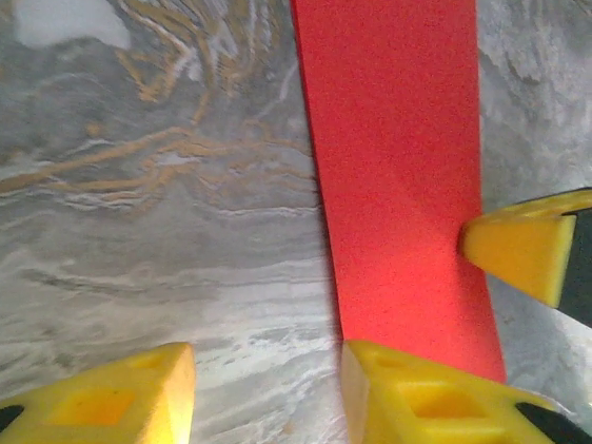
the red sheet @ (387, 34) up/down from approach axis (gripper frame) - Up: 6 cm
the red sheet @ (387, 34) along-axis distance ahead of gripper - 8 cm
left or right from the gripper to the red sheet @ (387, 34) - Right
